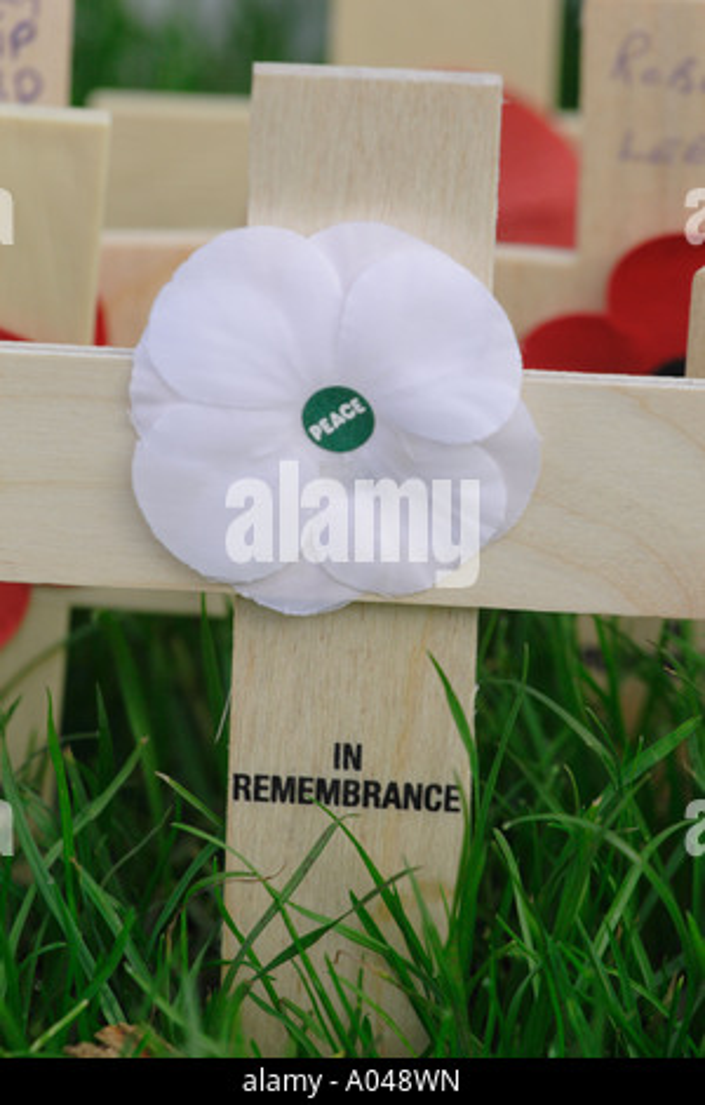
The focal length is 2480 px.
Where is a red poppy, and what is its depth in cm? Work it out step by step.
Location: (536, 179)
Edges: (520, 99), (548, 245)
Size in pixels = sqrt((548 - 520)^2 + (245 - 99)^2) = 149 px
True size ≈ 2.2 cm
Distance = focal length * true size / size in pixels = 2480 * 2.2 / 149 = 36.6 cm
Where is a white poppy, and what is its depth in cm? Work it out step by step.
Location: (330, 417)
Edges: (132, 389), (536, 440)
Size in pixels = sqrt((536 - 132)^2 + (440 - 389)^2) = 407 px
True size ≈ 4.2 cm
Distance = focal length * true size / size in pixels = 2480 * 4.2 / 407 = 25.6 cm
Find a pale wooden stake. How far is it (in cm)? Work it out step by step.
Location: (363, 652)
Edges: (299, 998), (384, 74)
Size in pixels = sqrt((384 - 299)^2 + (998 - 74)^2) = 928 px
True size ≈ 9.6 cm
Distance = focal length * true size / size in pixels = 2480 * 9.6 / 928 = 25.7 cm
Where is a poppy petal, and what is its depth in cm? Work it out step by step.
Location: (581, 346)
Edges: (522, 342), (640, 351)
Size in pixels = sqrt((640 - 522)^2 + (351 - 342)^2) = 118 px
True size ≈ 1.5 cm
Distance = focal length * true size / size in pixels = 2480 * 1.5 / 118 = 31.5 cm
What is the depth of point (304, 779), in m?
0.259
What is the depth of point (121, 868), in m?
0.287
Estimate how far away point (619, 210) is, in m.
0.323
